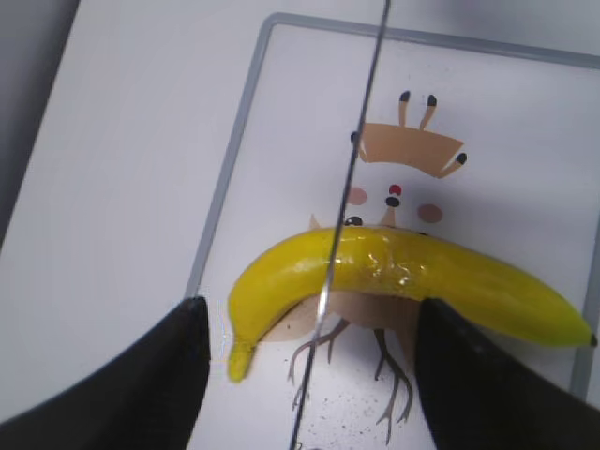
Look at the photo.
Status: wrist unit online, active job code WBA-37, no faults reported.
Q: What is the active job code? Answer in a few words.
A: WBA-37
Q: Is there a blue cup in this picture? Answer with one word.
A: No
Q: What depth would a depth sensor at the camera report for the point at (352, 168) in inches?
A: 11.1
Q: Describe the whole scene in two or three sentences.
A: A shiny yellow banana lies across a white board or tray with a grey border and a printed cartoon animal with branching antlers. A thin grey strip runs from the top of the view to the bottom, passing in front of the banana. Two blurry dark gripper fingers are visible near the bottom.
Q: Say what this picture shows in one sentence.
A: A yellow banana, possibly a toy, lies on a white surface with a cartoon animal printed on it, with dark gripper fingers at the bottom.
Q: distance camera the banana at (403, 271)
(Unit: inches)
A: 9.3
Q: Tell me the depth offset from the spot at (322, 436) to the spot at (142, 180). (Unit: inches)
A: 2.1
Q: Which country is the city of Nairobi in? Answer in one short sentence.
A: Nairobi is in Kenya.
